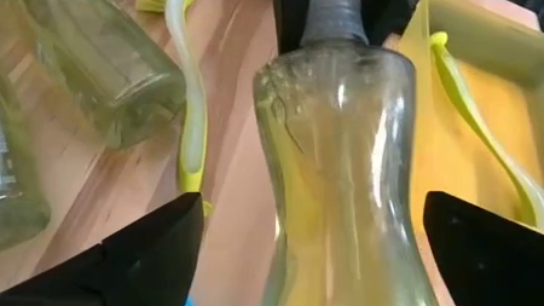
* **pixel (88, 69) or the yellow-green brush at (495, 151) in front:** Pixel (88, 69)
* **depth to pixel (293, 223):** 12.5 cm
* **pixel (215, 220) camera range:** 27.9 cm
